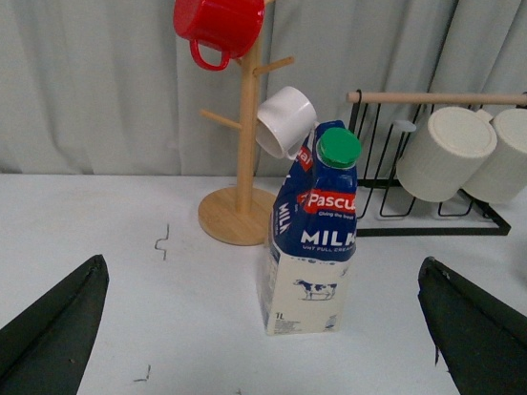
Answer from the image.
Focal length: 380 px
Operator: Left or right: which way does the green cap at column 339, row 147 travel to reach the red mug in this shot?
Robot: Left
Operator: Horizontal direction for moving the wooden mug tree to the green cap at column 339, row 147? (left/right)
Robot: Right
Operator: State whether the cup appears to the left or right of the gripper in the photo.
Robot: Right
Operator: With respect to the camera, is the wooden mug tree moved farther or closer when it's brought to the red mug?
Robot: Closer
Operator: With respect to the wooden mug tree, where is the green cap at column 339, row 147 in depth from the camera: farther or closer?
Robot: Closer
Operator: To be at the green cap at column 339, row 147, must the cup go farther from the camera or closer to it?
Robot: Closer
